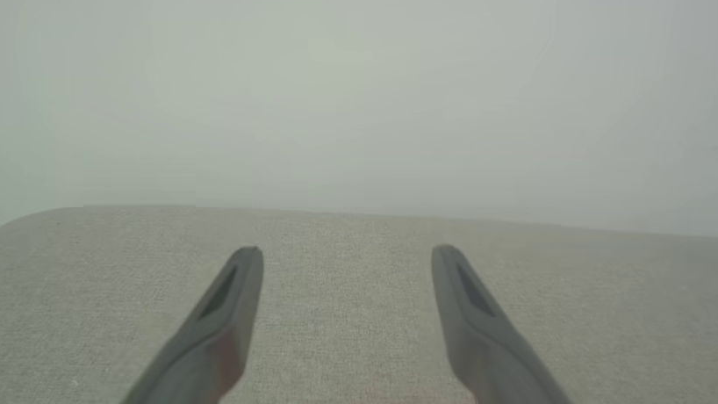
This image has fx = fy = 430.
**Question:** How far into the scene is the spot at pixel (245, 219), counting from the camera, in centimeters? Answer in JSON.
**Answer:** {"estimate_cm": 46.1}

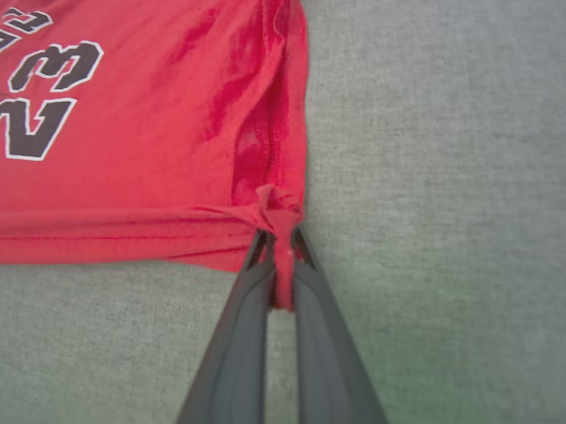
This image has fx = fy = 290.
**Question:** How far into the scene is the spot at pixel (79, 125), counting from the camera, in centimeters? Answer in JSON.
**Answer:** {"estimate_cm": 16.0}

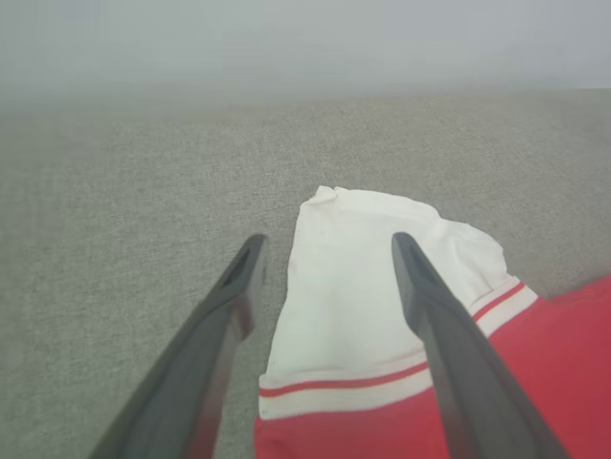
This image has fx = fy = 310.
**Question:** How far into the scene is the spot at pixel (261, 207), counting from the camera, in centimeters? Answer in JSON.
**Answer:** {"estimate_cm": 21.8}

